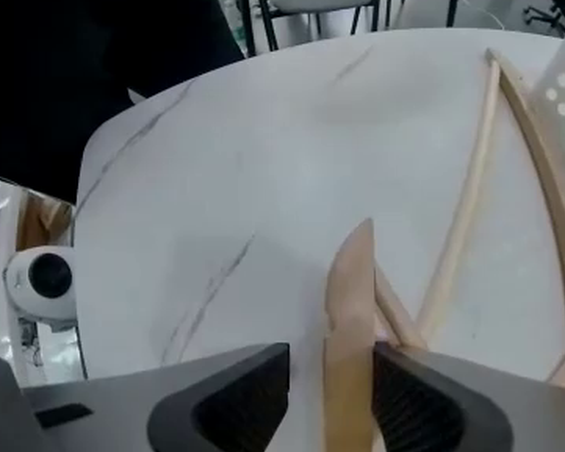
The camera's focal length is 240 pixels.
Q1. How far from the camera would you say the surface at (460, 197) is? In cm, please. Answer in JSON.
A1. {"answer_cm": 11.3}

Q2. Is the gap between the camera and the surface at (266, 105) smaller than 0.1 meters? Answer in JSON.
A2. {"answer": false}

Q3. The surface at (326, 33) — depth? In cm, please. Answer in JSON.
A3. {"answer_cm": 123.2}

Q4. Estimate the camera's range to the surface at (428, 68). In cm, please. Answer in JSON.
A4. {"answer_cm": 14.8}

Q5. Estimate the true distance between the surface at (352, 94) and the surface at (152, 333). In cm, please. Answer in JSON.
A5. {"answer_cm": 20.0}

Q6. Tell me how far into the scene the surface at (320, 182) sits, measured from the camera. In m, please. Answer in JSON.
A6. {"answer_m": 0.134}

